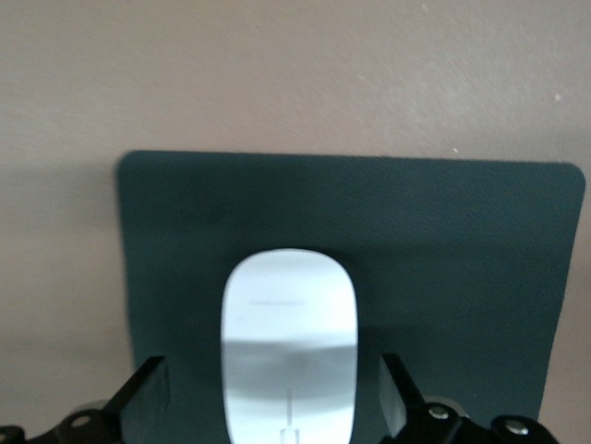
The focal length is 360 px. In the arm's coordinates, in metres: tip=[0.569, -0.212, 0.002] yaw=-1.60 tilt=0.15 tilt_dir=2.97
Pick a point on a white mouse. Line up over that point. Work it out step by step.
White mouse: at (288, 314)
Going straight down, the gripper lands at: (275, 361)
Error right in the image ≈ 0.006 m
Error up in the image ≈ 0.027 m
Image right, in the arm's axes = (cos(yaw), sin(yaw)) = (cos(-1.60), sin(-1.60)) = (-0.029, -1.000)
Image up, in the arm's axes = (-sin(yaw), cos(yaw)) = (1.000, -0.029)
Move = error right · image right + error up · image up = 0.006 · (-0.029, -1.000) + 0.027 · (1.000, -0.029) = (0.027, -0.007) m
Goal = tip + move = (0.569, -0.212) + (0.027, -0.007) = (0.596, -0.219) m
Distance to move = √(0.027² + (-0.007)²) = 0.028 m
Lined up before moving (within 0.02 m)? 0.028 ≥ 0.02, so no
